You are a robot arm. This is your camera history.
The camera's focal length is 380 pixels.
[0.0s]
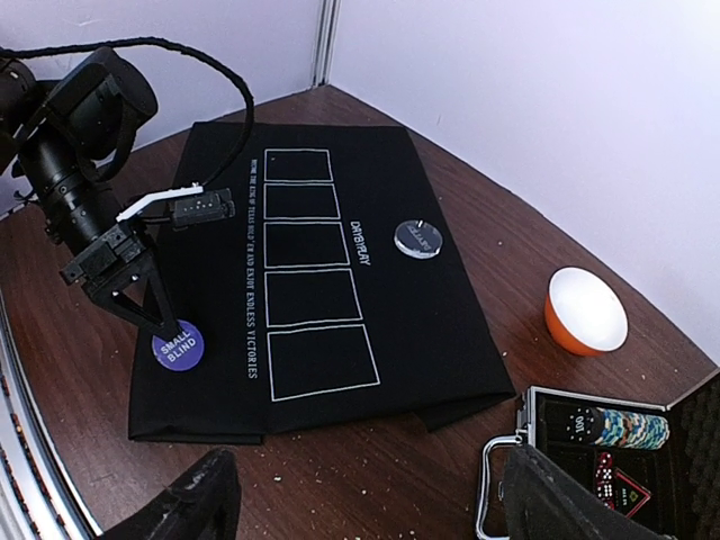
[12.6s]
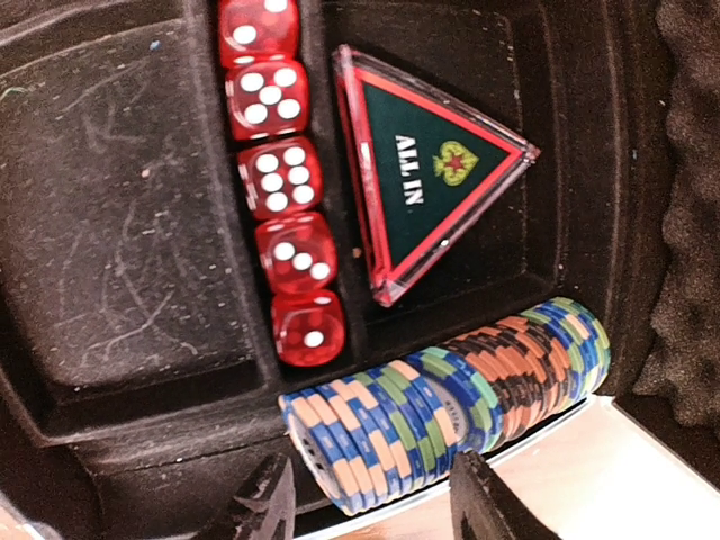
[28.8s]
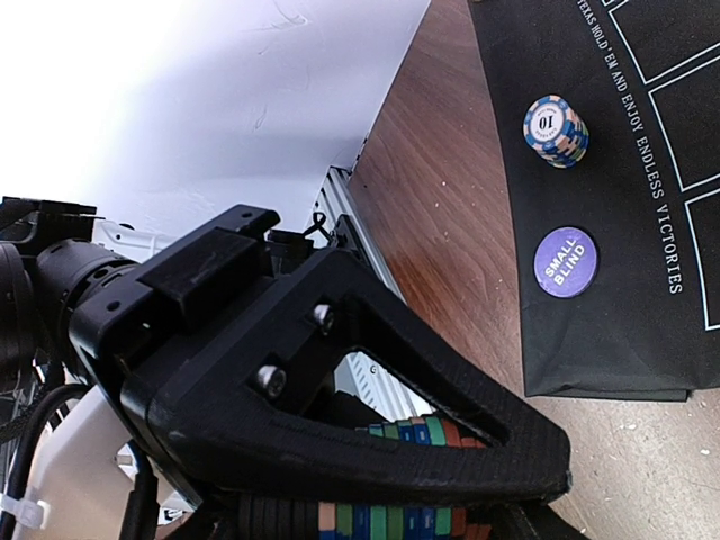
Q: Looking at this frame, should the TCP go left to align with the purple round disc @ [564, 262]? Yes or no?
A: no
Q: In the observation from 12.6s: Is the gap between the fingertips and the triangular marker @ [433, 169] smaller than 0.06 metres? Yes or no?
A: no
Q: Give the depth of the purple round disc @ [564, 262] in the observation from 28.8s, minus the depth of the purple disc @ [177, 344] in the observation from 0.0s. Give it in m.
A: -0.076
